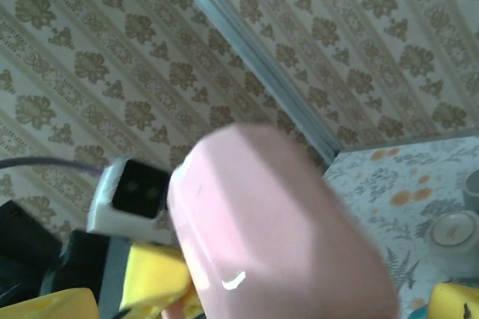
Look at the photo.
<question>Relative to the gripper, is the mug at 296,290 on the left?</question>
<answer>no</answer>
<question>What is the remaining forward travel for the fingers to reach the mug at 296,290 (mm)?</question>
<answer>12</answer>
